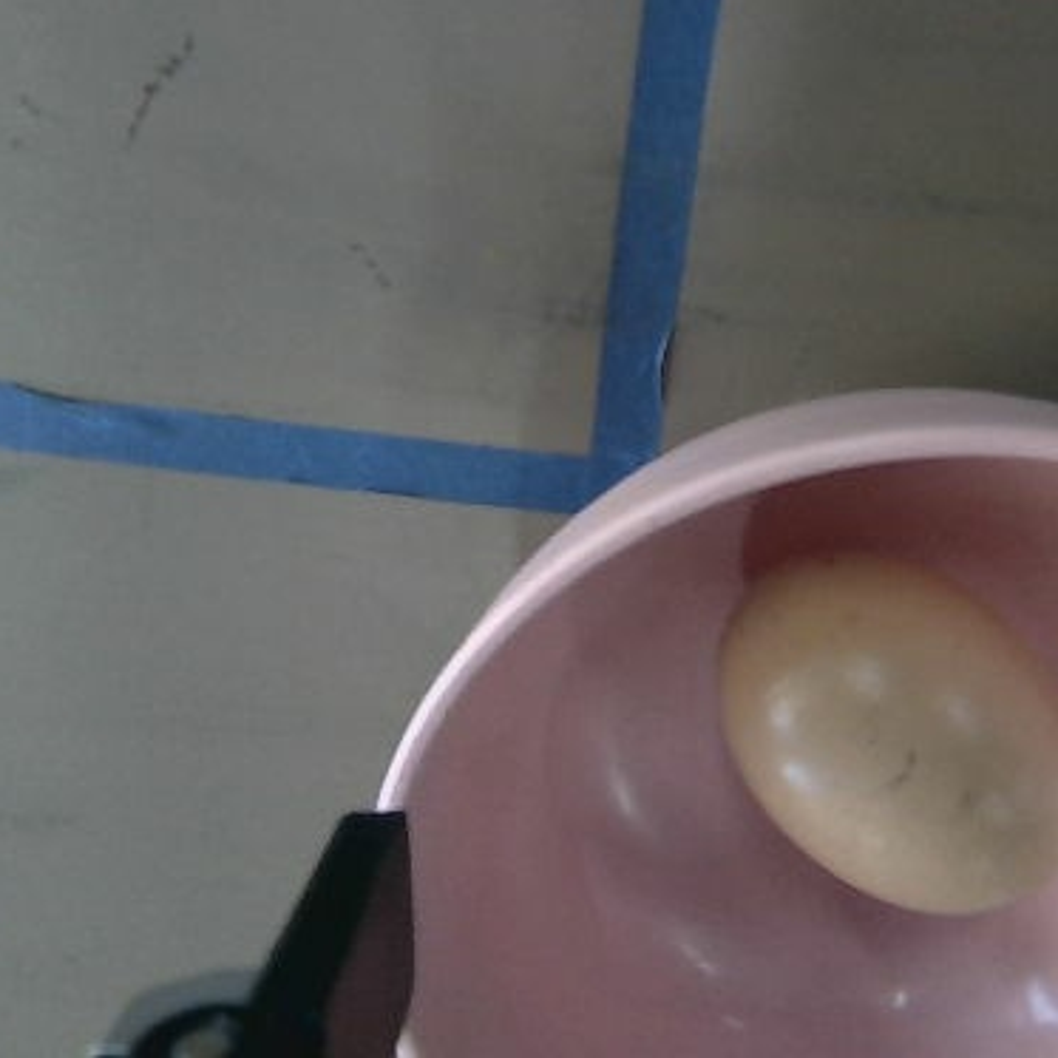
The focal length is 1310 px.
If the image were flipped top to bottom before planning, on which side, right or left, would the egg located at (894,730) appear?

right

In which direction, right or left, would the egg located at (894,730) travel across the frame if it were taken away from the middle?

right

